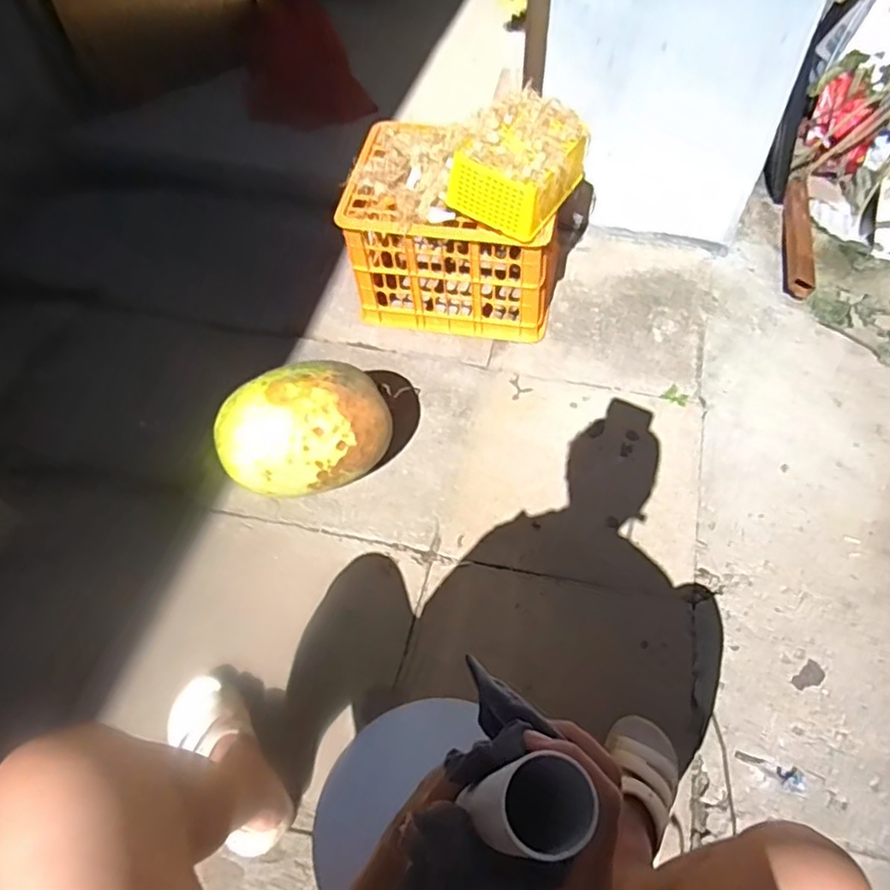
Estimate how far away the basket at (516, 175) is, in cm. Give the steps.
Edge pixels: (552, 98), (486, 228)
Actual size ~ 30.2 cm
Size in pixels = sqrt((552 - 486)**2 + (228 - 98)**2) = 146 px
Focal length ~ 620 px
Depth = focal length * actual size / size in pixels = 620 * 30.2 / 146 = 128.2 cm
